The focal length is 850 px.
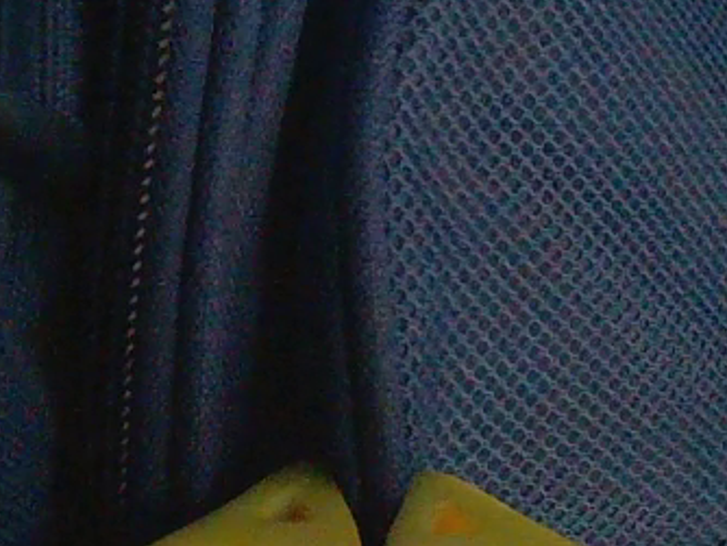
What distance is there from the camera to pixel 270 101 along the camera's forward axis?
0.284 feet

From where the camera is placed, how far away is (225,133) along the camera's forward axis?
0.270 ft

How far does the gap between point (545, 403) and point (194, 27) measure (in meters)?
0.060

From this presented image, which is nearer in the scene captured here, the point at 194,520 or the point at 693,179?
the point at 194,520

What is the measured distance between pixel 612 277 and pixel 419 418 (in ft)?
0.118

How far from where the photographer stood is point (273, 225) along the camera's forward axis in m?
0.091

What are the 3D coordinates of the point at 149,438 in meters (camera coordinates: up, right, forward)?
(-0.016, -0.021, 0.084)

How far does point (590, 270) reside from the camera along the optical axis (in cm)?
10.8

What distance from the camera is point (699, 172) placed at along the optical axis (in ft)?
0.400

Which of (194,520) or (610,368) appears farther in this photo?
(610,368)

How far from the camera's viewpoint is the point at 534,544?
0.075 m

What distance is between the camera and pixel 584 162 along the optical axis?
106 millimetres

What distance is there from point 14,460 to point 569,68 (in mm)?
77

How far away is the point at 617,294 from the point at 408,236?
0.116ft

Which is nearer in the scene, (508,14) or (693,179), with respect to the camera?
(508,14)

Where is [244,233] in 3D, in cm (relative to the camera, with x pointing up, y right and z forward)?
(0.4, -1.2, 8.6)

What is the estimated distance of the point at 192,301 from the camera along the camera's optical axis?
0.274ft

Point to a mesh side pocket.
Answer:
(645, 194)
